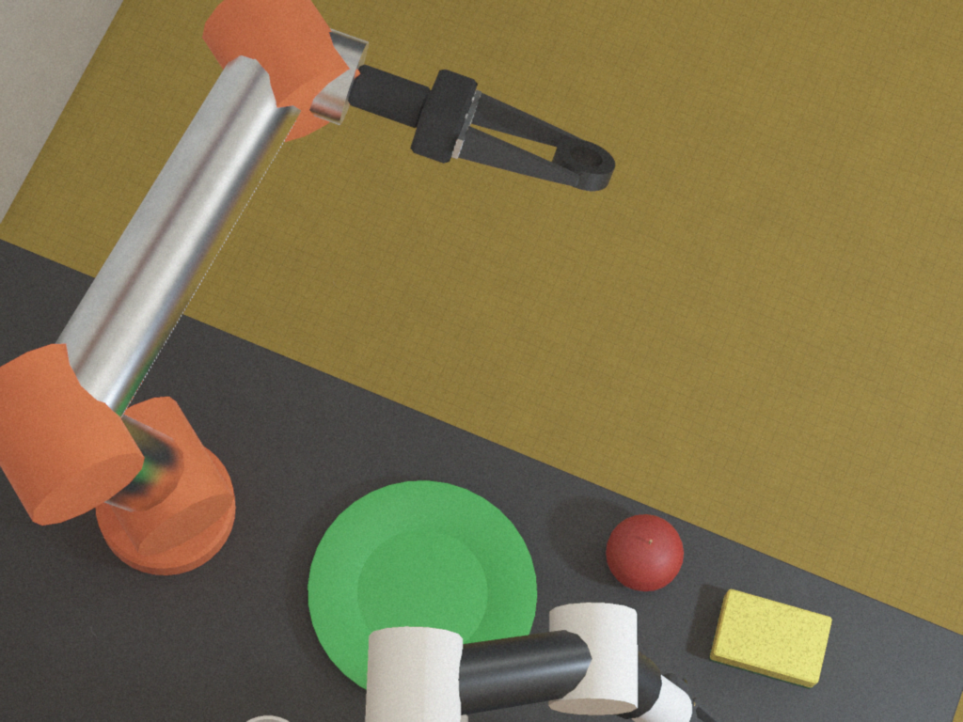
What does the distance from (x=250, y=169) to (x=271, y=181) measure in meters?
1.271

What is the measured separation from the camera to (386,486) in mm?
2100

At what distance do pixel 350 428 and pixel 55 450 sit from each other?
50.2 centimetres

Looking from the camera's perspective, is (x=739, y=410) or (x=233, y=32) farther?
(x=739, y=410)

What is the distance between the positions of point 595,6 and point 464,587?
55.39 inches

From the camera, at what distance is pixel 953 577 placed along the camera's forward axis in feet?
9.657

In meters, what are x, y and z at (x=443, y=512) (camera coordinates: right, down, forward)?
(-0.039, 0.154, 2.098)

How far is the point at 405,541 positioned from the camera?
2092 millimetres

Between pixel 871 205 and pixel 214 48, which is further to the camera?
pixel 871 205

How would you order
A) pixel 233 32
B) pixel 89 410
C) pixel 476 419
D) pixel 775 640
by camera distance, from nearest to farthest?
1. pixel 89 410
2. pixel 233 32
3. pixel 775 640
4. pixel 476 419

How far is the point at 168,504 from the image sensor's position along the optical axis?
192.0 cm

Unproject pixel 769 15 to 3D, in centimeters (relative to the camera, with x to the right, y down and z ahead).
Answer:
(45.3, -54.3, 324.3)

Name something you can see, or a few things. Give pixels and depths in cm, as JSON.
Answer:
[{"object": "sponge", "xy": [770, 638], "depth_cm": 205.0}]

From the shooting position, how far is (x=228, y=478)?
6.807 feet

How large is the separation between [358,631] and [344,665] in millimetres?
38

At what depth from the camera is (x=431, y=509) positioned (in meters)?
2.098

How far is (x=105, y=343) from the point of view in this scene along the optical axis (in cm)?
173.1

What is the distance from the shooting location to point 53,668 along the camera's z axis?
2030mm
